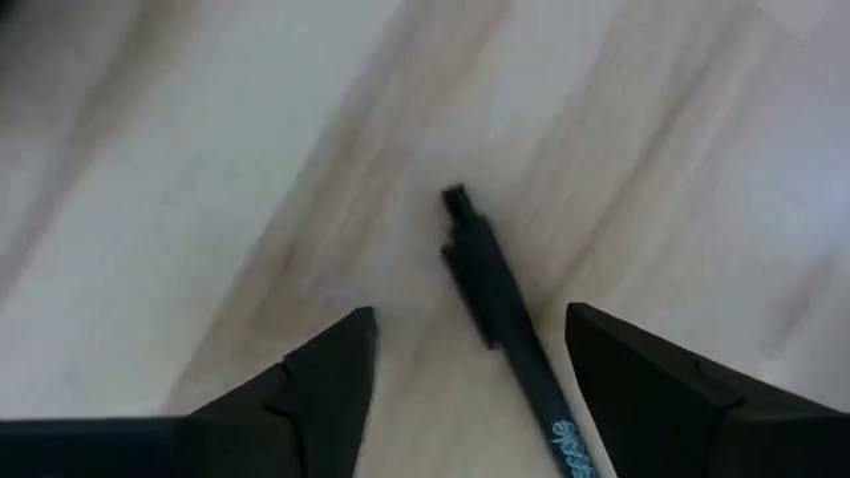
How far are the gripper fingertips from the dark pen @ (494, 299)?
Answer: 0.8 centimeters
